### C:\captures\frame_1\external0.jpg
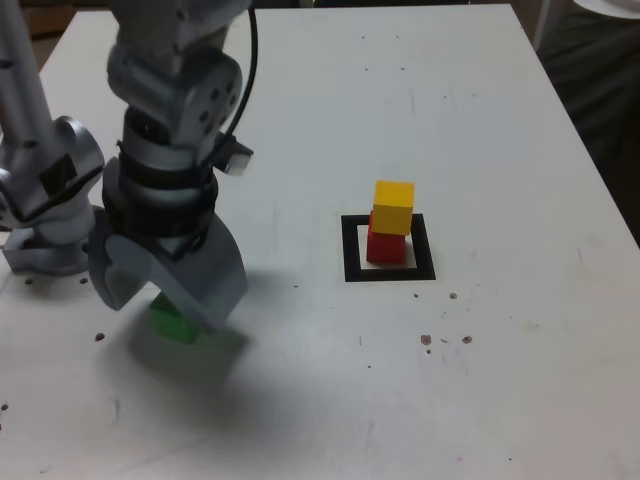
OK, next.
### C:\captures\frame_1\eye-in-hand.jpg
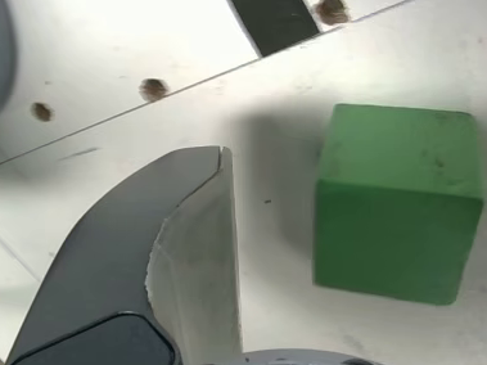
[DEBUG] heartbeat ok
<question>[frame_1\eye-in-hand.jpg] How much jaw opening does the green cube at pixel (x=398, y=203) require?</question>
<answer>I'd estimate 1.5in.</answer>
